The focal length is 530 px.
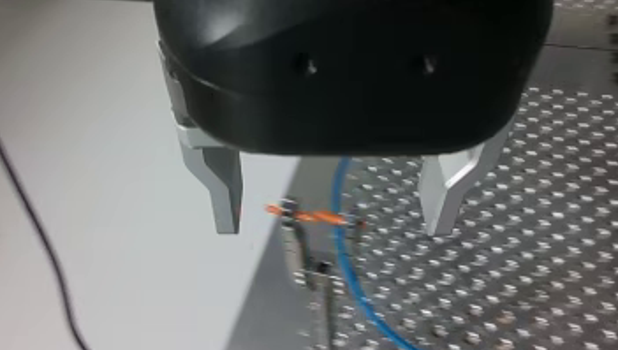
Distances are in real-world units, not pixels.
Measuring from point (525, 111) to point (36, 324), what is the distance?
42.7 cm

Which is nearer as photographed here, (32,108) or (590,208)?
(590,208)

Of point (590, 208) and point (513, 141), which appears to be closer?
point (590, 208)

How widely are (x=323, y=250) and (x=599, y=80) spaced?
0.982ft

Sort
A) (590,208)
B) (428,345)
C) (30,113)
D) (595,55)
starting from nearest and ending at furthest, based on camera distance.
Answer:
(428,345), (590,208), (595,55), (30,113)

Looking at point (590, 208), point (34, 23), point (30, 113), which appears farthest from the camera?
point (34, 23)

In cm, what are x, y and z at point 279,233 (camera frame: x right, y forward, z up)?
(-2.3, 40.3, -4.4)

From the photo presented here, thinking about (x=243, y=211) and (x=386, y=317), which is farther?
(x=243, y=211)

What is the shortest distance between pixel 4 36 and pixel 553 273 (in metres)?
0.66

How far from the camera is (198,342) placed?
0.36 metres

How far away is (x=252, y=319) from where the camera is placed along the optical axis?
0.36m

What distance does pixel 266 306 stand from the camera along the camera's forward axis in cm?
36.3

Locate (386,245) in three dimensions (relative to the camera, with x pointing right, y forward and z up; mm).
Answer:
(56, 389, -51)

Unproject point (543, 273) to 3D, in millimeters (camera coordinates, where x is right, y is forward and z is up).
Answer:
(159, 367, -67)

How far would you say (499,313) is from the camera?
348 mm

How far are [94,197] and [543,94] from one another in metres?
0.40

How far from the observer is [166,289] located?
0.39 m

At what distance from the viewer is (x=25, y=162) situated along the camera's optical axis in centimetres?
50.0

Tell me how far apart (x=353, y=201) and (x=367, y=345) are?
117 millimetres

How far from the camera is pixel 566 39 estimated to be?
1.731 feet

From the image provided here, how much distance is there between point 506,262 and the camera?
37.3cm

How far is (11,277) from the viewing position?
417 millimetres

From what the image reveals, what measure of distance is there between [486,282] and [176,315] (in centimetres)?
21.5
